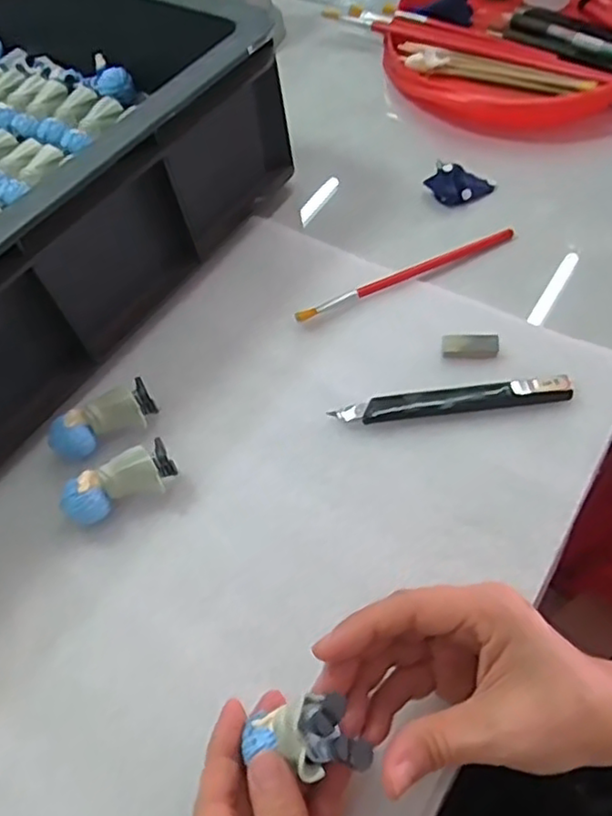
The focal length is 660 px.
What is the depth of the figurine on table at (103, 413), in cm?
38.9
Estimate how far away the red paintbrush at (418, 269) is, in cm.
44.9
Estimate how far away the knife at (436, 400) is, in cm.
38.5
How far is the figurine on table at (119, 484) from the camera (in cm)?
36.5
